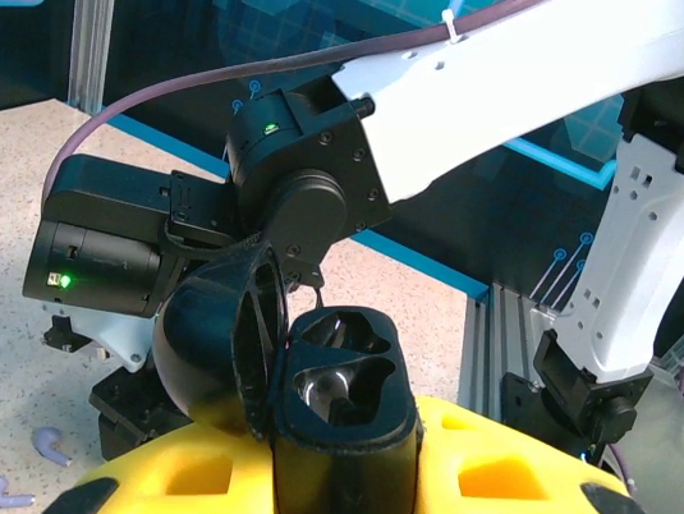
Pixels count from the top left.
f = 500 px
1. Need the farther of the spot at pixel (240, 224) and the spot at pixel (330, 483) from the camera.
The spot at pixel (240, 224)
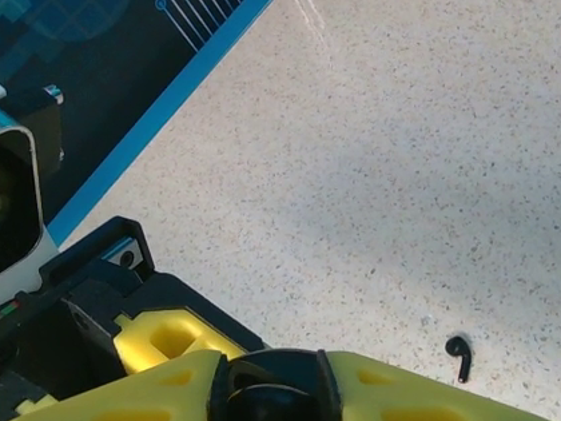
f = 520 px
2. Need the farther of the spot at pixel (433, 95) and the spot at pixel (367, 298) from the camera.
The spot at pixel (433, 95)
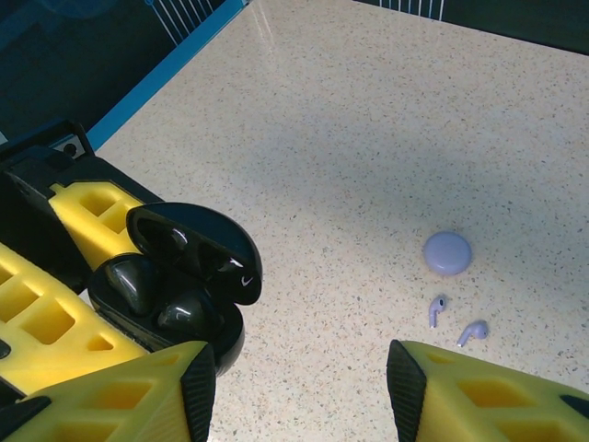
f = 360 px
3. Need the farther of the spot at pixel (450, 384) and the spot at pixel (456, 282) from the camera.
The spot at pixel (456, 282)
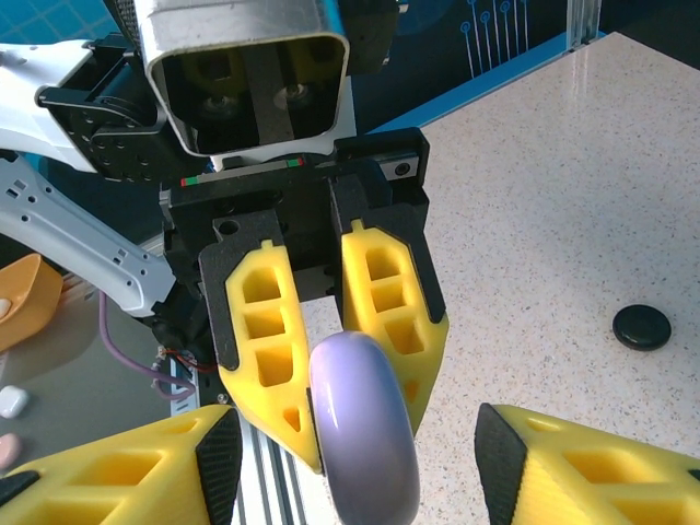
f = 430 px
4. Need the farther of the spot at pixel (296, 394) and the spot at pixel (434, 55) from the camera.
The spot at pixel (434, 55)
